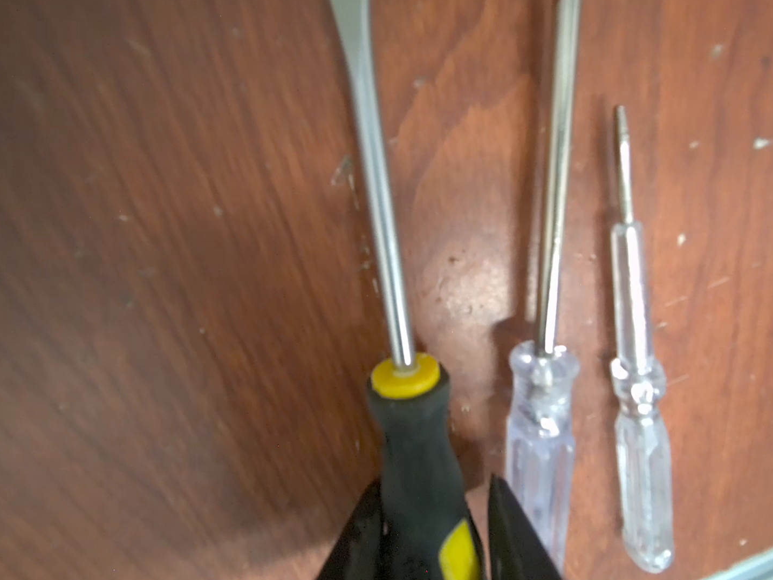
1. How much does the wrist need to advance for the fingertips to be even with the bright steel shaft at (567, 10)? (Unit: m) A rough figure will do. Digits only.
0.02
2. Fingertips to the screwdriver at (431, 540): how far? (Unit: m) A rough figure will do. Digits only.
0.02
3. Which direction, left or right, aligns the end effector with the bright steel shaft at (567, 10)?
right
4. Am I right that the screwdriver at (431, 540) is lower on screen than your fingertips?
yes
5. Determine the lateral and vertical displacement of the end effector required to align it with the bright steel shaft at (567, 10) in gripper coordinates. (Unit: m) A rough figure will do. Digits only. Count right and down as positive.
[0.02, -0.10]
